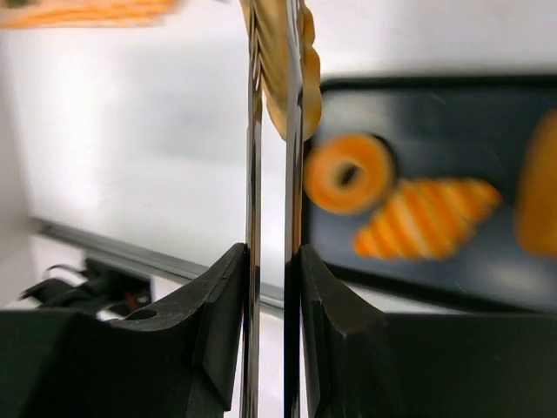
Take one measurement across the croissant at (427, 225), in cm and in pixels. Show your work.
Real size ≈ 8.2 cm
Edges: (427, 179), (427, 258)
Apparent size = 258 − 179 = 79 px
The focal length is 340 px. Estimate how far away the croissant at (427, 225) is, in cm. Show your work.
Distance from the camera = focal length × real size / apparent size = 340 × 8.2 / 79 = 35.3 cm
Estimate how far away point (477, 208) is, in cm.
33.2
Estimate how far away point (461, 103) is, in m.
0.330
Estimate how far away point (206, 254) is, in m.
0.541
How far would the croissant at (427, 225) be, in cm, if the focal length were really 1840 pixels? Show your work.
Distance from the camera = focal length × real size / apparent size = 1840 × 8.2 / 79 = 191.0 cm
